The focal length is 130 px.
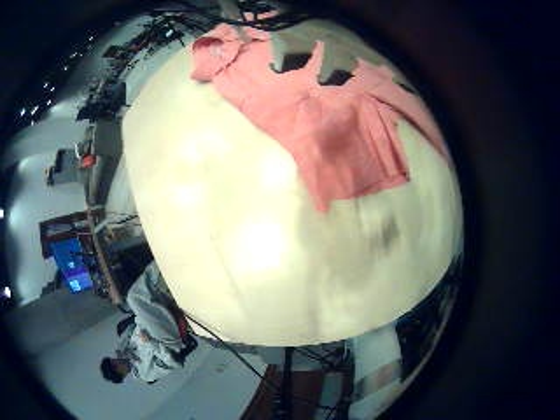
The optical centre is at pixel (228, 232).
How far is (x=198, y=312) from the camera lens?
10.66 inches

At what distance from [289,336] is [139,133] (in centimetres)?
55.8

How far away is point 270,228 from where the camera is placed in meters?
0.15

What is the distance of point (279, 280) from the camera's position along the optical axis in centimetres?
16.3

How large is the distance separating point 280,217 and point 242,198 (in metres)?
0.05

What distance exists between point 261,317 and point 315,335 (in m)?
0.10

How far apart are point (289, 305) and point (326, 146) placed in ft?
0.64

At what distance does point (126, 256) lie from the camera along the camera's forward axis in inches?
59.04

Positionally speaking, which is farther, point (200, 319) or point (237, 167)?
point (200, 319)

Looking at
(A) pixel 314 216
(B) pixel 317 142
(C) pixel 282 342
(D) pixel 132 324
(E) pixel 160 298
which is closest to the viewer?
(B) pixel 317 142

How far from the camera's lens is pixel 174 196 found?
8.67 inches

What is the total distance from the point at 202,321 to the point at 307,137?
0.37 metres

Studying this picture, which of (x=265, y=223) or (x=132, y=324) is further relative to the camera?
(x=132, y=324)

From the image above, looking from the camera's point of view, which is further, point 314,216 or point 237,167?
point 237,167

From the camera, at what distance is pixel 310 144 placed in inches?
3.18

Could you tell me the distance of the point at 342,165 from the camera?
90 mm

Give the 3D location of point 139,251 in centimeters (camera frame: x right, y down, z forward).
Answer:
(-120.1, 24.6, 152.8)

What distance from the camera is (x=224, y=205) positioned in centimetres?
17.6

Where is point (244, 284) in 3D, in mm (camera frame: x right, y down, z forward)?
(23, 79, 191)

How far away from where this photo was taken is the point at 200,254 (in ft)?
0.72

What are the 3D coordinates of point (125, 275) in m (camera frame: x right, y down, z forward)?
(-1.411, 0.583, 1.433)

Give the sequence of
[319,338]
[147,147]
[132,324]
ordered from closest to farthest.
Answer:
[319,338] → [147,147] → [132,324]

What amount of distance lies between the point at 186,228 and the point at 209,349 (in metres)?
2.06
